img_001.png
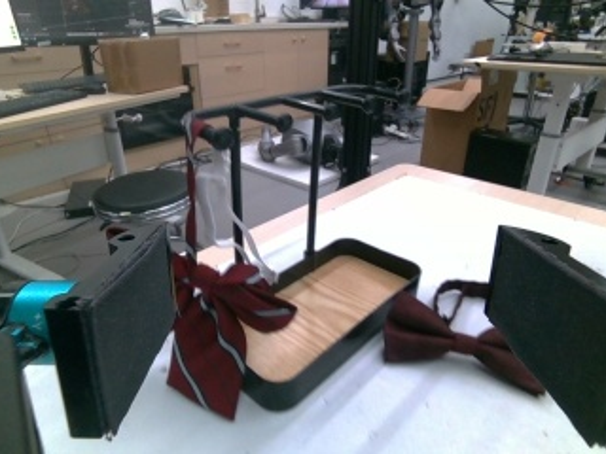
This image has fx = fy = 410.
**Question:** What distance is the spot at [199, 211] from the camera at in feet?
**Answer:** 0.8 feet

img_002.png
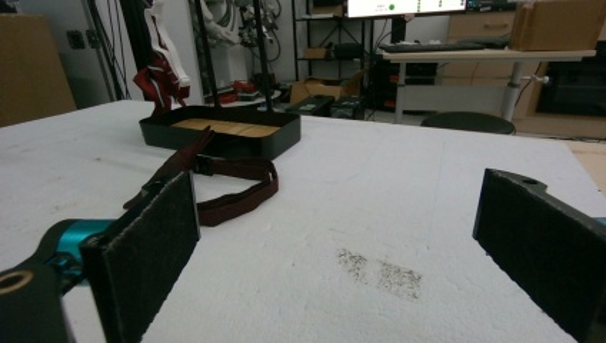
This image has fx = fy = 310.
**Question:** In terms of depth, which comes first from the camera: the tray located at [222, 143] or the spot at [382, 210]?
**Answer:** The spot at [382, 210]

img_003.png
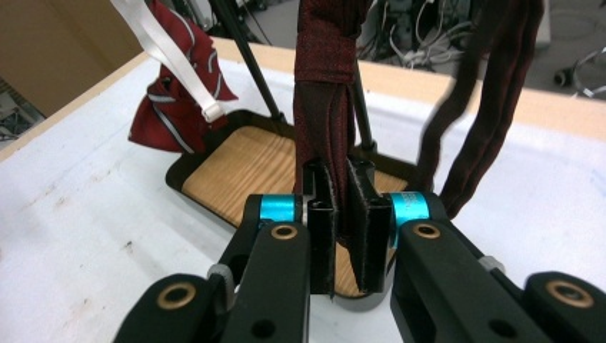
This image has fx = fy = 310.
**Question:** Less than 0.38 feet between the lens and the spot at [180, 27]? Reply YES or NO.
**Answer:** NO

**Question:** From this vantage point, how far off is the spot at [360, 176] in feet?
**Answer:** 0.3 feet

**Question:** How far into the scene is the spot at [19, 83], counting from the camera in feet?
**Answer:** 4.8 feet

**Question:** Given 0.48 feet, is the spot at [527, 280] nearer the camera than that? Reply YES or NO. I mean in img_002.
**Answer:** YES

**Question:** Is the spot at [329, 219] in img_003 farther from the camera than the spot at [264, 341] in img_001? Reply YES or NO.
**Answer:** NO

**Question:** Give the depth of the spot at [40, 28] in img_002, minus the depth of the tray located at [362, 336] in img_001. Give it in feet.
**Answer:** 4.2 feet

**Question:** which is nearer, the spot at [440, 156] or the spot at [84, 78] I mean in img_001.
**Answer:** The spot at [84, 78]

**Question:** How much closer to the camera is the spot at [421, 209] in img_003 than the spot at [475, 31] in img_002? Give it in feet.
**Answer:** 6.7 feet

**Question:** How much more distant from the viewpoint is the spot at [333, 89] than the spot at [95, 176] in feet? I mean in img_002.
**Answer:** 7.3 feet

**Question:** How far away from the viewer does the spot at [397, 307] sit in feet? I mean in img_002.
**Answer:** 0.5 feet

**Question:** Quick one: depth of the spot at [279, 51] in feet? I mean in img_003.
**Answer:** 1.4 feet

